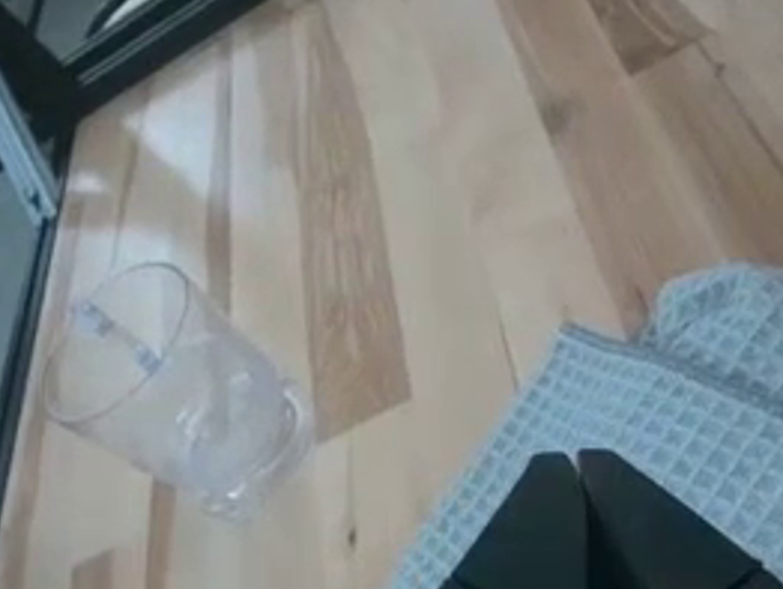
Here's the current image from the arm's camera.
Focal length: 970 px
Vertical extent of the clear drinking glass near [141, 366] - 7 cm
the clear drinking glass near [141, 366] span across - 6 cm
